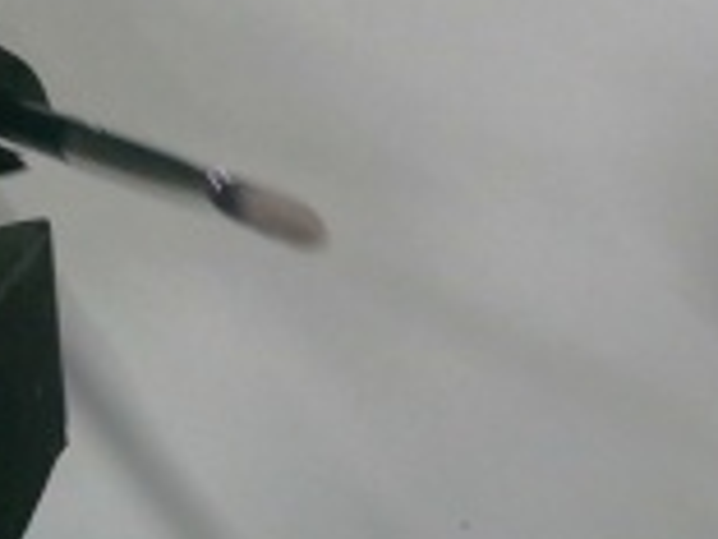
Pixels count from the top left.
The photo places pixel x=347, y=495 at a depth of 205mm.
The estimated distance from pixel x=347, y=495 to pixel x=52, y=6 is 172mm.
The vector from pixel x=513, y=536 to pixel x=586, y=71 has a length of 120mm.
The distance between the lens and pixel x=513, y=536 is 198mm.
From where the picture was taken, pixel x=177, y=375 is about 222mm away.
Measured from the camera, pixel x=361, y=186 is 244mm away.
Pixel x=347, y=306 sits 227mm from the camera.
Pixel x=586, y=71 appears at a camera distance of 255mm.
